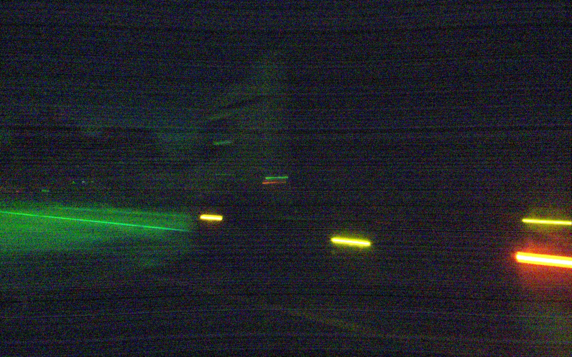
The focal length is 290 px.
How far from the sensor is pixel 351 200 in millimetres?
4101

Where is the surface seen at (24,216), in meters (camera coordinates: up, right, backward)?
(-1.53, -13.01, -14.54)

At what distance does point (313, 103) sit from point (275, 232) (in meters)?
2.12

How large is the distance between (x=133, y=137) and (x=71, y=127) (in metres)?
9.18

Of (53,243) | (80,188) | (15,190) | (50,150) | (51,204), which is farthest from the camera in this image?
(50,150)

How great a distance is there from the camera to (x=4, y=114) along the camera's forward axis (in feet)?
93.5

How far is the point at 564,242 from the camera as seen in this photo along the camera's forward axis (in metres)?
3.46

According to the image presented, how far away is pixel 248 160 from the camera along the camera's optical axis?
530 centimetres

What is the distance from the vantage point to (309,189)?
183 inches

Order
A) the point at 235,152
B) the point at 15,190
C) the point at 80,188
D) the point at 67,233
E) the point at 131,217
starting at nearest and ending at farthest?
1. the point at 235,152
2. the point at 67,233
3. the point at 131,217
4. the point at 80,188
5. the point at 15,190

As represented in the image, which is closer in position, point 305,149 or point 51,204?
point 305,149

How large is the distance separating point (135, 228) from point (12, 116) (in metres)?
30.0

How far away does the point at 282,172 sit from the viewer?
4.88 m

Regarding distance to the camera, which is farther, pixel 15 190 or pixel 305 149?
pixel 15 190

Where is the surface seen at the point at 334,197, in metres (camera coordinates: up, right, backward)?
(-0.27, 0.96, -5.91)

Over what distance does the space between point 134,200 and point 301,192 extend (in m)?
16.2

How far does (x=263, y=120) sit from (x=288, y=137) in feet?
2.10

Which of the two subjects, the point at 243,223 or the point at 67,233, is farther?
the point at 67,233

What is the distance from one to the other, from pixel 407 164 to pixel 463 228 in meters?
1.20

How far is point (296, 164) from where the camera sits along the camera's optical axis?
15.6 ft

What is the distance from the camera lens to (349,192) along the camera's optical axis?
13.6 feet

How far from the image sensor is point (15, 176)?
2846 centimetres

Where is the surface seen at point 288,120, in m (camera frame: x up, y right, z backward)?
(1.01, 0.04, -4.84)
